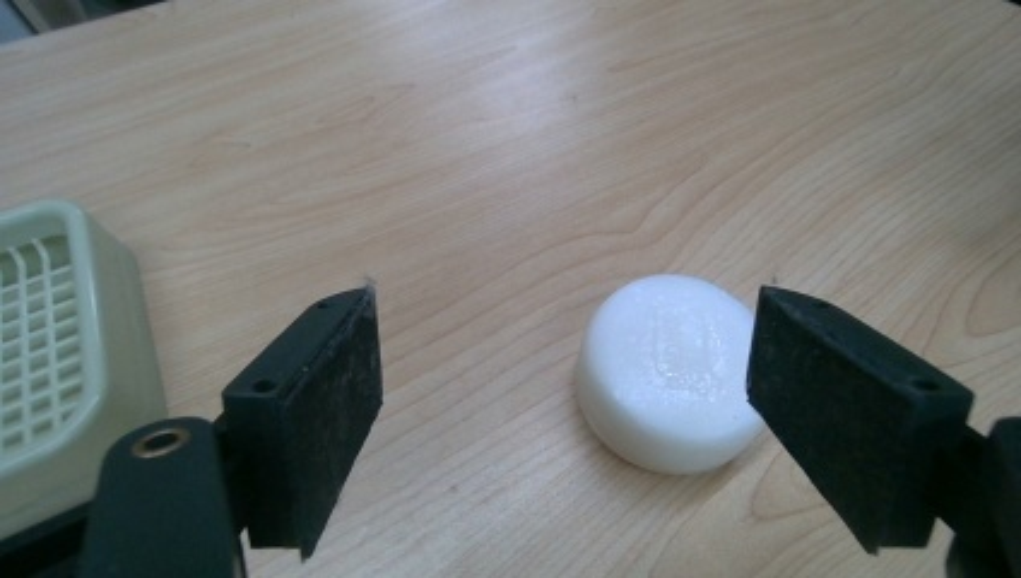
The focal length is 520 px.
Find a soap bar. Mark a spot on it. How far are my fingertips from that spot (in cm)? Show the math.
Where the fingertips would meet: pixel (555, 324), depth ≈ 11.4 cm
Soap bar: pixel (668, 413), depth ≈ 15.7 cm
Forward = object depth - fingertip depth = 15.7 - 11.4 = 4.3 cm
Right of the fingertips ≈ 3.8 cm
Down from the fingertips ≈ 3.0 cm
Total distance = √(forward² + right² + down²) = √(4.3² + 3.8² + 3.0²) = 6.5 cm
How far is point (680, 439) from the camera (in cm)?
15.6
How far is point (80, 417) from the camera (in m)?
0.162
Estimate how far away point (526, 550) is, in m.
0.169
